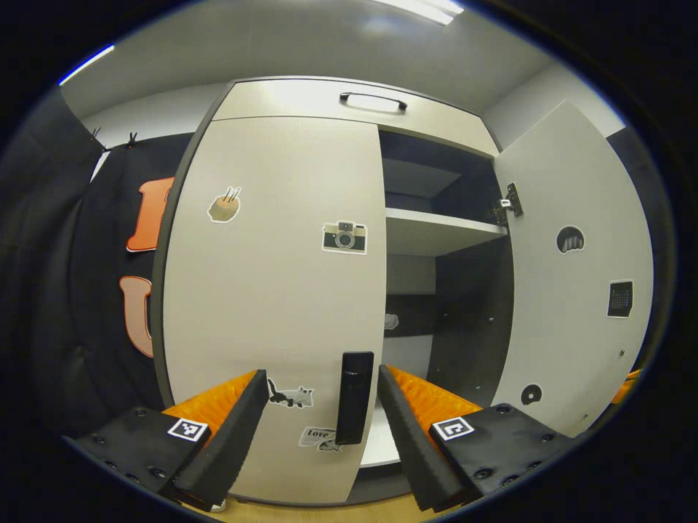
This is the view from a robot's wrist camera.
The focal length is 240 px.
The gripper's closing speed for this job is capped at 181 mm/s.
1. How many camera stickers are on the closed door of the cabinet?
There is one camera sticker on the closed door.
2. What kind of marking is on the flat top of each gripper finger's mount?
A square black and white tag
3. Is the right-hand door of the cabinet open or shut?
The right-hand door is open.
4. Depth reading at the black handle seen at (403,104) in inches? Answer in a sentence.
In this image, the depth of the black handle seen at (403,104) is roughly 12.2 inches.
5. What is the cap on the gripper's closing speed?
The closing speed is capped at 181 mm/s.
6. Depth estimate for the shelf seen at (441,234), please. (Unit: inches) Answer in a sentence.
The shelf seen at (441,234) is at a depth of 14.6 inches.
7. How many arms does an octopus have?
Eight arms
